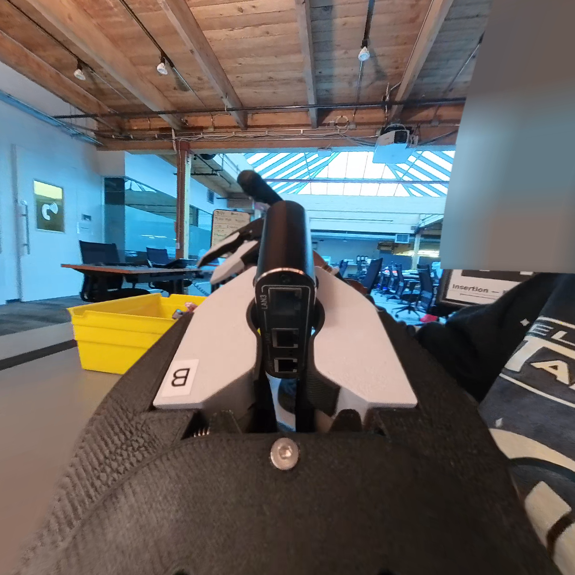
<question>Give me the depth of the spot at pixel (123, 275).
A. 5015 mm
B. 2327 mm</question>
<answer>B</answer>
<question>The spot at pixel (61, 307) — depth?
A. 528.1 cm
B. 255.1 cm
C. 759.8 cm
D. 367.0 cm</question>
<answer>D</answer>
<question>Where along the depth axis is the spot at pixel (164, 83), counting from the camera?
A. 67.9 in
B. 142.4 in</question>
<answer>B</answer>
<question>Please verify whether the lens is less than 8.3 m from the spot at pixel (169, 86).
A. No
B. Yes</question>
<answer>B</answer>
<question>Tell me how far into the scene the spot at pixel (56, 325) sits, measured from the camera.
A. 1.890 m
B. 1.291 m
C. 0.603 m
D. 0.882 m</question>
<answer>C</answer>
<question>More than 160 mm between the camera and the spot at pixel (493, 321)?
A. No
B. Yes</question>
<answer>B</answer>
